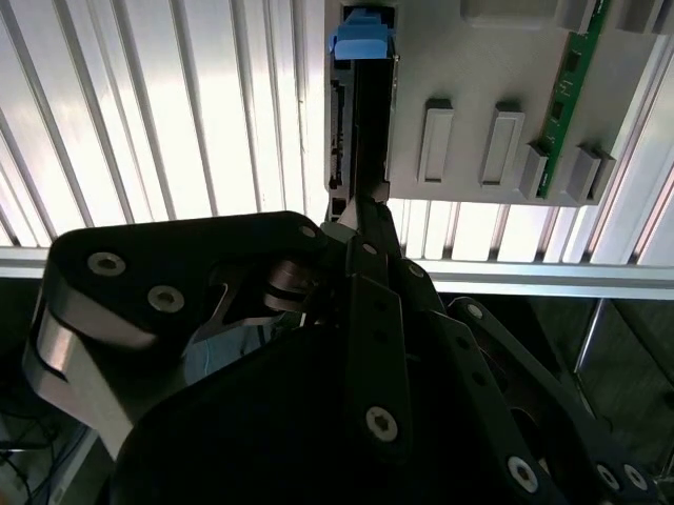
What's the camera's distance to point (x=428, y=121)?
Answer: In camera coordinates, point (x=428, y=121) has a depth of 28.4 cm.
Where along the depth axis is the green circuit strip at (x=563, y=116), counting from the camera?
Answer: The green circuit strip at (x=563, y=116) appears at a camera distance of 26.4 cm.
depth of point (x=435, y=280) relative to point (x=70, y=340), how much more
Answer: In this image, point (x=435, y=280) is behind point (x=70, y=340) by roughly 30.5 cm.
